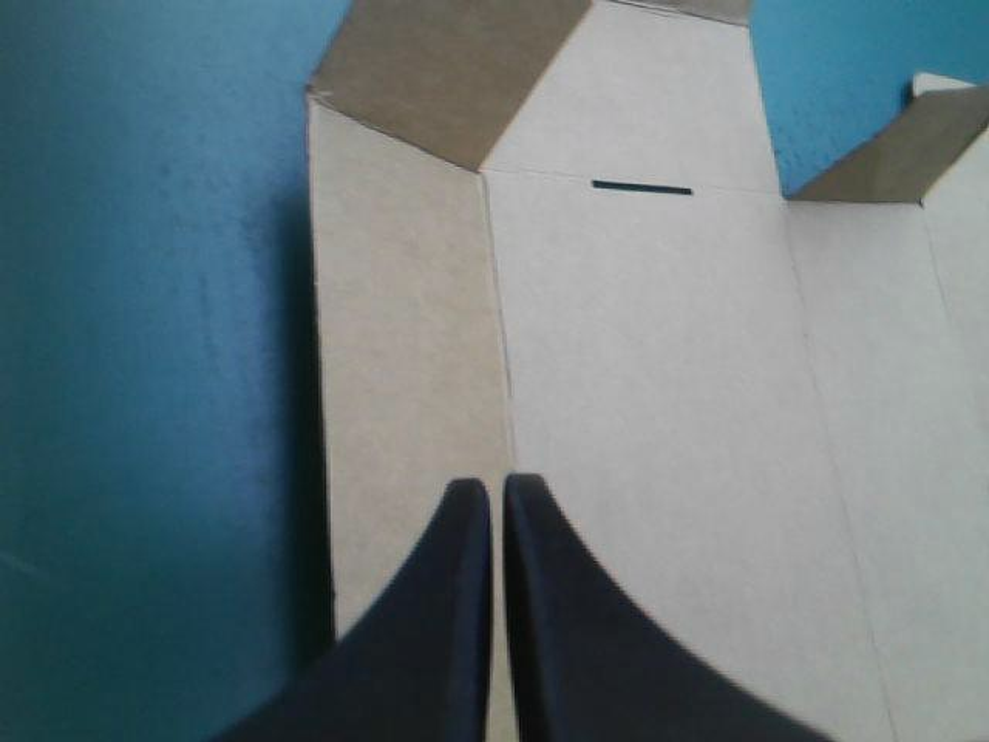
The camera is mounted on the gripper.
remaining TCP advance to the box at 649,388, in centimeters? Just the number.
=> 22.2
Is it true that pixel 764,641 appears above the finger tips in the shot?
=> no
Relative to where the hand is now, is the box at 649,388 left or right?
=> right
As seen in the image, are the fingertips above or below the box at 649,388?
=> below
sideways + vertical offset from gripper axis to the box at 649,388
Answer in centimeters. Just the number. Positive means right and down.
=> (7.6, 7.9)
